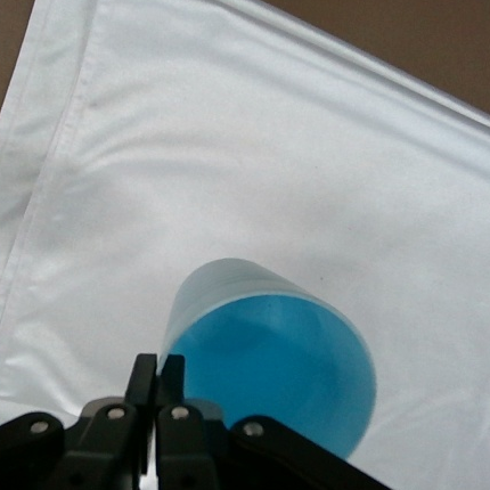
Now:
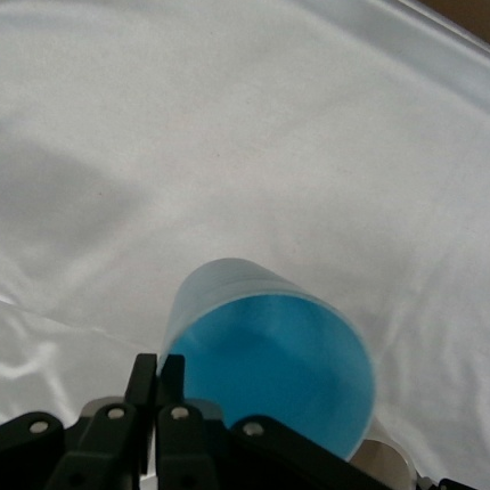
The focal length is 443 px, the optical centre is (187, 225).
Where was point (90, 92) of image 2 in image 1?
[199, 230]
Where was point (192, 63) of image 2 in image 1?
[297, 196]
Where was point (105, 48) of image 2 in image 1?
[214, 188]
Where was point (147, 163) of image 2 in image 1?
hidden
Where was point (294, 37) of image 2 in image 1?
[395, 166]
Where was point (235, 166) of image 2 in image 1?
[337, 288]
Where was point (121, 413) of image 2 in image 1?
on the gripper
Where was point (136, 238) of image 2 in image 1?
hidden
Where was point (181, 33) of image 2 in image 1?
[288, 170]
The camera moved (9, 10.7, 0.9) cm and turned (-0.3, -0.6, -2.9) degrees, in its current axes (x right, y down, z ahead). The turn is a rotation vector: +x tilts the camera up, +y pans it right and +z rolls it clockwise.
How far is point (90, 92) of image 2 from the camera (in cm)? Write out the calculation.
Match in image 1: (199, 230)
Lens distortion: small
Corrected for the turn = (199, 230) rotated by (0.3, 0.6, 2.9) degrees = (203, 228)
Shift in y = 228 - 92 = 136 px
Pixels from centre = 228 - 225 = 3 px
Depth = (focal length × move down - pixels from centre × move ahead) / shift = (443 × 10.7 - 3 × 0.9) / 136 = (4740.1 - 2.7) / 136 = 4737.4 / 136 = 34.8 cm
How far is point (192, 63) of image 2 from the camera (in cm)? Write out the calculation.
Match in image 1: (297, 196)
Lens distortion: small
Corrected for the turn = (297, 196) rotated by (0.3, 0.6, 2.9) degrees = (303, 199)
Shift in y = 199 - 63 = 136 px
Pixels from centre = 199 - 225 = -26 px
Depth = (focal length × move down - pixels from centre × move ahead) / shift = (443 × 10.7 - (-26) × 0.9) / 136 = (4740.1 - (-23.4)) / 136 = 4763.5 / 136 = 35.0 cm
